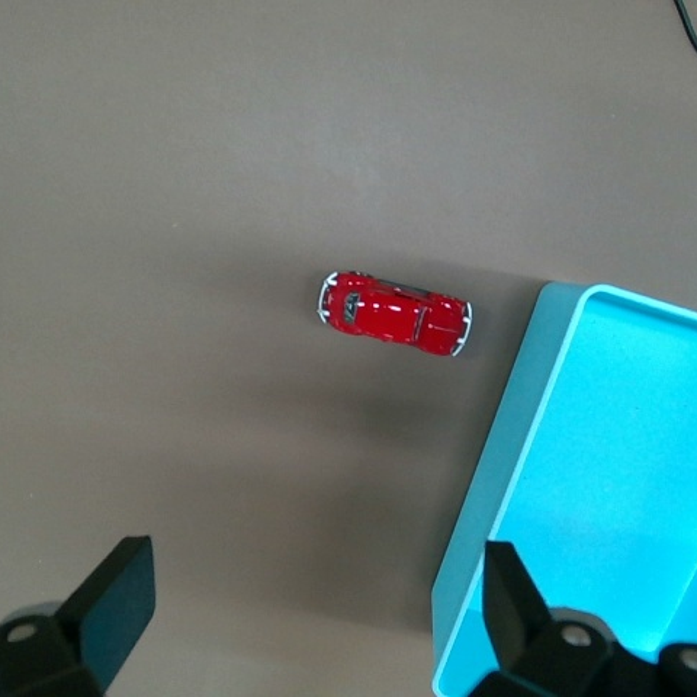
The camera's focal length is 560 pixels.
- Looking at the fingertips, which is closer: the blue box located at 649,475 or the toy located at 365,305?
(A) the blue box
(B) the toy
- (B)
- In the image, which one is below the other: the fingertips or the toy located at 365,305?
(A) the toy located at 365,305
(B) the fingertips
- (B)
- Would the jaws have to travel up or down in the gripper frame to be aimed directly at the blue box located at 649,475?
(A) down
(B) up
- (A)
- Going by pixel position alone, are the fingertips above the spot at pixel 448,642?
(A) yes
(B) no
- (A)
